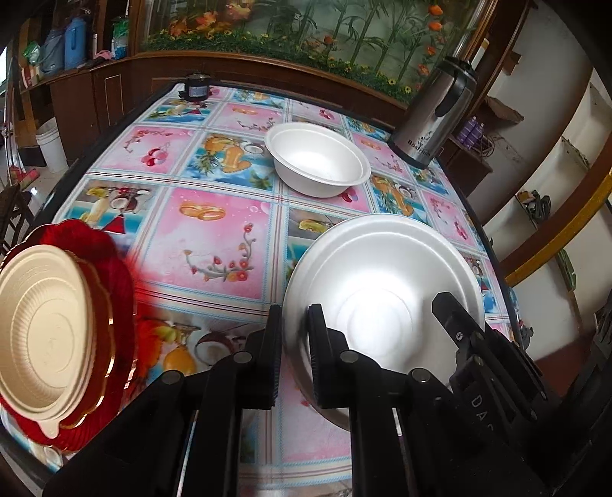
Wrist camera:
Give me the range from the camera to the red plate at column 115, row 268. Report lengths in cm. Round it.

14

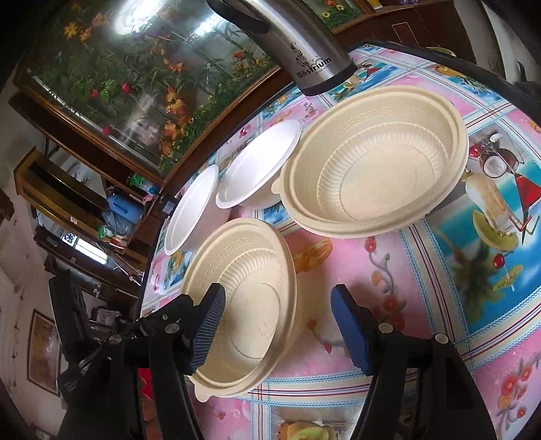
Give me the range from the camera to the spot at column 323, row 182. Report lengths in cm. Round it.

18

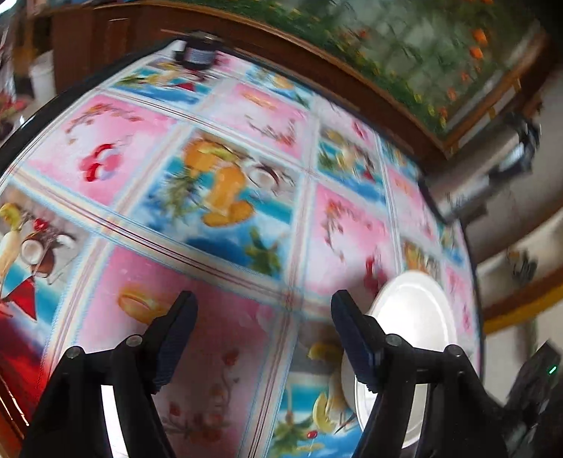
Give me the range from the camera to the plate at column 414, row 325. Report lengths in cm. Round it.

20

